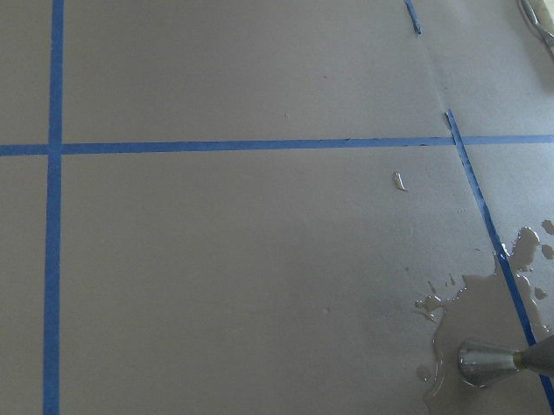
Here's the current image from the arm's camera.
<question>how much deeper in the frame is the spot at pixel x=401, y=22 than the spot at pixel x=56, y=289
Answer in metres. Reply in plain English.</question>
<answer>That's about 0.206 metres.</answer>
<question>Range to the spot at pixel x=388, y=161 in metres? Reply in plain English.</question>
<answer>Estimated at 0.415 metres.</answer>
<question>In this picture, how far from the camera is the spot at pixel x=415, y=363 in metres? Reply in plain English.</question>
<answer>It's about 0.342 metres away.</answer>
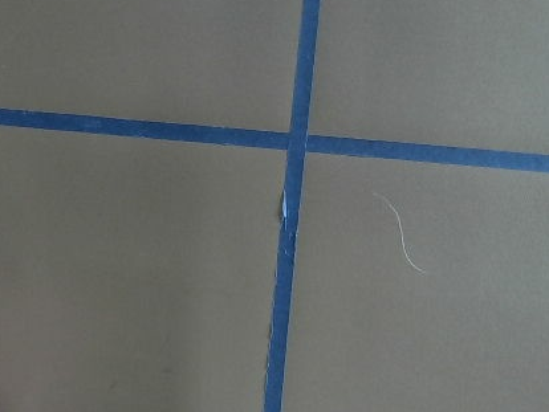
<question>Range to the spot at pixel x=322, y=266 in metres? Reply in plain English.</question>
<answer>Estimated at 0.360 metres.</answer>
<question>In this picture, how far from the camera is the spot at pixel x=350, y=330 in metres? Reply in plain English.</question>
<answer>It's about 0.359 metres away.</answer>
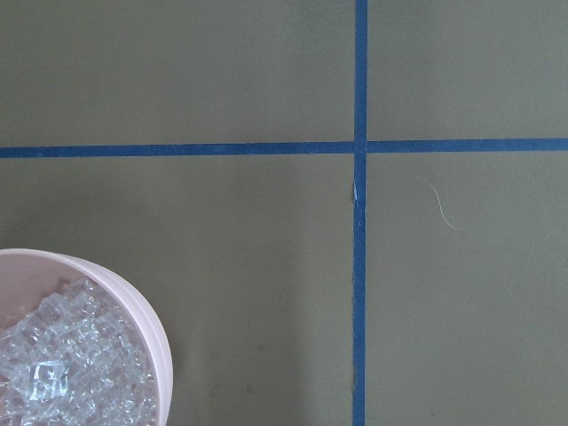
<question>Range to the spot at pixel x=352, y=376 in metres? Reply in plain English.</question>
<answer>Estimated at 0.347 metres.</answer>
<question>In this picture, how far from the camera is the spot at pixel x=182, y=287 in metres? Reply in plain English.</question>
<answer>It's about 0.362 metres away.</answer>
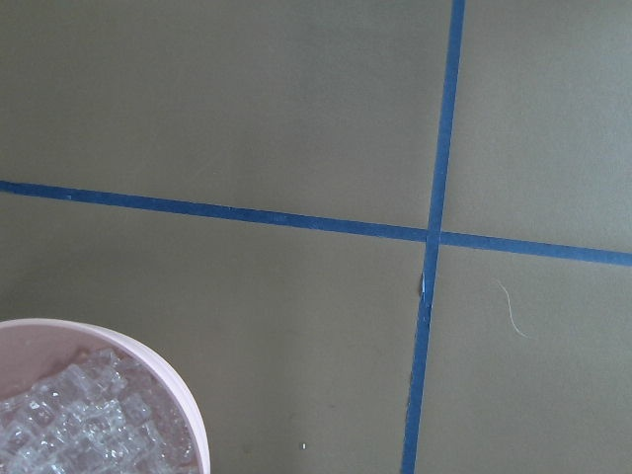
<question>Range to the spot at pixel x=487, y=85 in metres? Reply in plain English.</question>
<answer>Estimated at 0.367 metres.</answer>
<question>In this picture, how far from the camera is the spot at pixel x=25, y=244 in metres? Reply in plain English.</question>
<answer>It's about 0.362 metres away.</answer>
